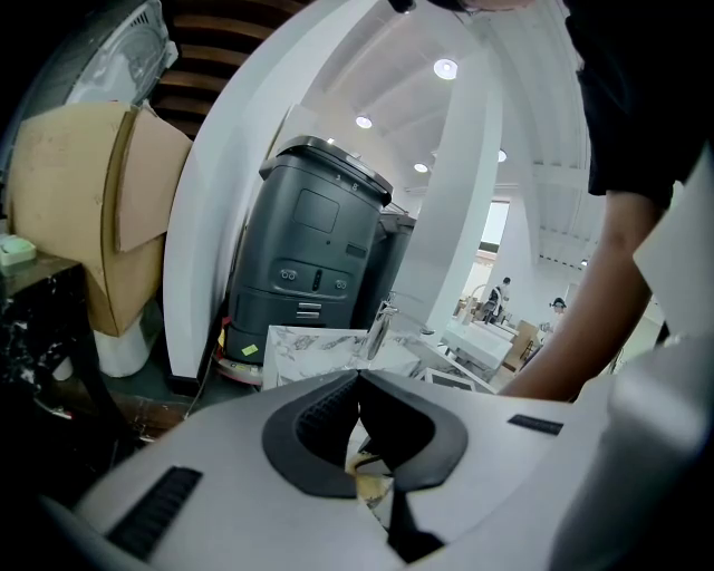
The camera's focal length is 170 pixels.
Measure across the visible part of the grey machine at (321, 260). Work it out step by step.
Physical span ≈ 51.6 cm
Opposite edges: (243, 240), (364, 271)
Apparent span = √((364 − 243)² + (271 − 240)²) = 125 px
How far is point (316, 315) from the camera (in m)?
0.70
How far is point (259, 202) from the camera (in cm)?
52.0
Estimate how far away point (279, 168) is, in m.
0.49
